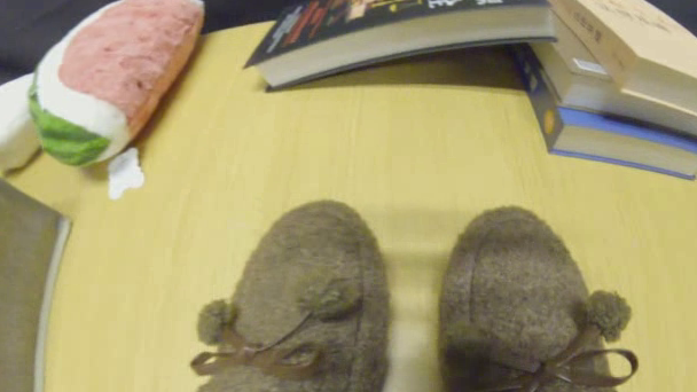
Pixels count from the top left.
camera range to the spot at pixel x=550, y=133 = 256 millimeters.
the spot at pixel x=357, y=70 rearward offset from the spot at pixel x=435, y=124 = 63 millimeters.
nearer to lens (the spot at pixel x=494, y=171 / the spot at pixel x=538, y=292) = The spot at pixel x=538, y=292.
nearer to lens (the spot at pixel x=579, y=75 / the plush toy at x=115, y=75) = The spot at pixel x=579, y=75.
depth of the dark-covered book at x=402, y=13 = 265 millimeters.
